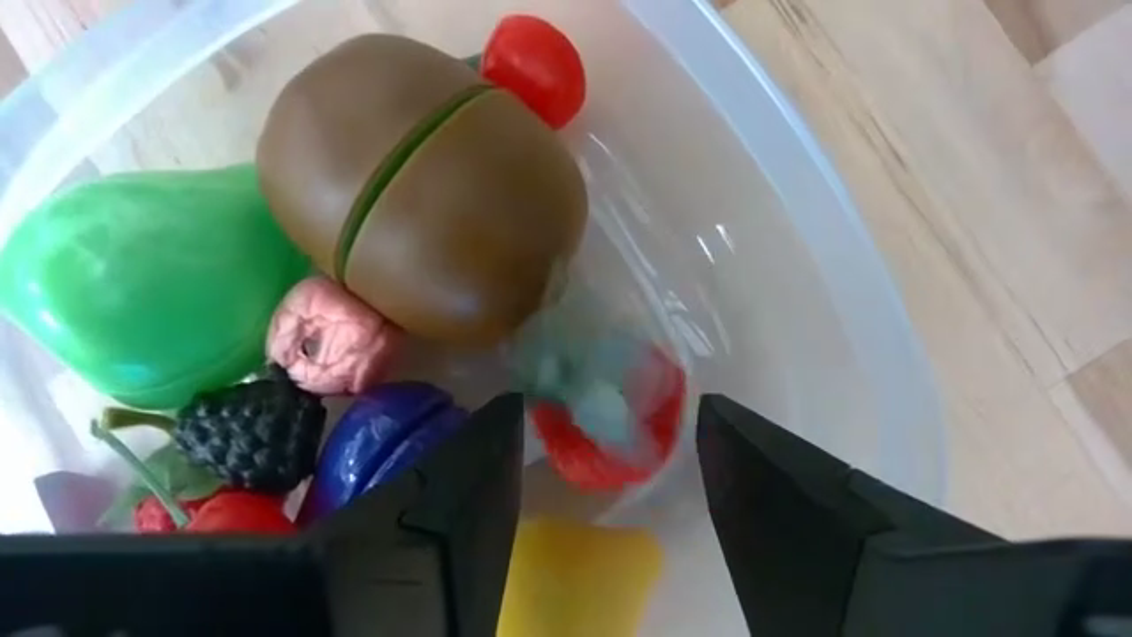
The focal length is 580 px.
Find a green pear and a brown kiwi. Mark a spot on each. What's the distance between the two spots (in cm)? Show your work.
Green pear: pixel (131, 282), depth: about 10.2 cm
Brown kiwi: pixel (425, 186), depth: about 9.8 cm
Gap in the image plane: about 5.6 cm
Depth gap = 10.2 - 9.8 = 0.4 cm
Total distance = sqrt(gap in the image plane^2 + depth gap^2) = sqrt(5.6^2 + 0.4^2) = 5.6 cm
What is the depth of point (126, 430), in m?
0.118
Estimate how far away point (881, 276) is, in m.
0.140
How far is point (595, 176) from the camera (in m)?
0.145
